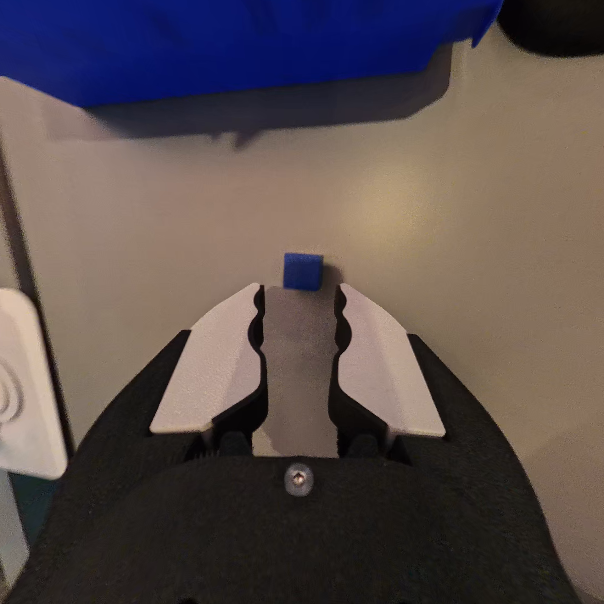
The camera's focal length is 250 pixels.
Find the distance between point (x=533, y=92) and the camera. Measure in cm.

15.3 centimeters

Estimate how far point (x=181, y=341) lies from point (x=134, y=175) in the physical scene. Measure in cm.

19.7 centimeters

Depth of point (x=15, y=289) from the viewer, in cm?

25.8 centimeters

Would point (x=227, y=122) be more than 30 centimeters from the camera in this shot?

no

